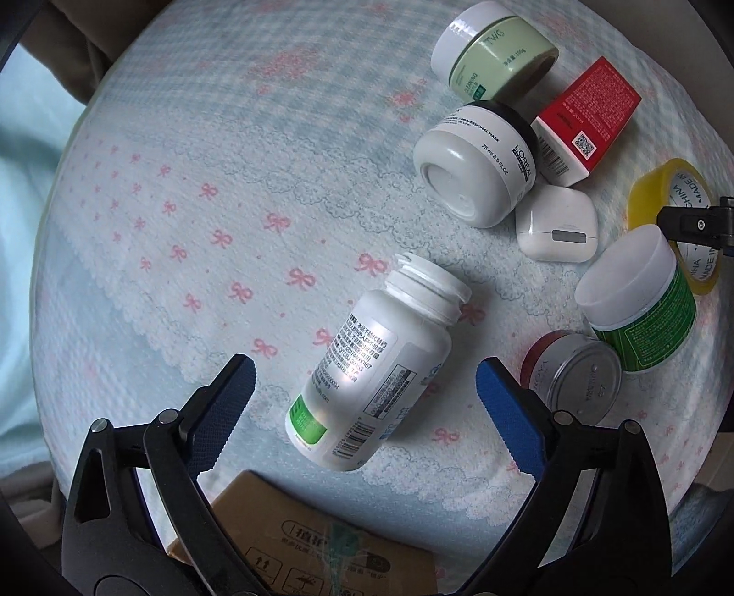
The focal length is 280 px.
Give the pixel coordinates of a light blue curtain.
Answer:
[28,184]

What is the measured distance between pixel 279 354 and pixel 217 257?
7.3 cm

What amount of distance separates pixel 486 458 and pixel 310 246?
17.0 centimetres

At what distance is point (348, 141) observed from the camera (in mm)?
154

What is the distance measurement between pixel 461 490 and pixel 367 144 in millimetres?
229

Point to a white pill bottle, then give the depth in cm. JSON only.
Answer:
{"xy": [372, 372], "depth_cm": 10.6}

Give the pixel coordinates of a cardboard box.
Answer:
[321,541]

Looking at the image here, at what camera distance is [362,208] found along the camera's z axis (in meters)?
0.153

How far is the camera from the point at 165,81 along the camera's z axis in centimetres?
17.8

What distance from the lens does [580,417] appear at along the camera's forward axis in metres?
0.103

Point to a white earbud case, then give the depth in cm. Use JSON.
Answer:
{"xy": [558, 225], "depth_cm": 12.4}

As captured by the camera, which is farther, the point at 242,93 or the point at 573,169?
the point at 242,93

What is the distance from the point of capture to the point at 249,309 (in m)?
0.159

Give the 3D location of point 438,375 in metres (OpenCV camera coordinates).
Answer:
(0.039, 0.052, 0.147)

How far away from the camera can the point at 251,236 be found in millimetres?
159

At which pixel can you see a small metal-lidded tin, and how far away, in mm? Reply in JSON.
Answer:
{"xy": [576, 376], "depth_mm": 105}

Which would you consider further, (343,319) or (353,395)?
(343,319)

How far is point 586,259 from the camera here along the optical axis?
5.09 inches

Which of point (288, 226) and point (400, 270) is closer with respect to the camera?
point (400, 270)

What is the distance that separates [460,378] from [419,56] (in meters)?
0.211

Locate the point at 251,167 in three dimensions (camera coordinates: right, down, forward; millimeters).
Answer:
(-75, -73, 161)

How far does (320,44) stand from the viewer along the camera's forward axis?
15.7 cm
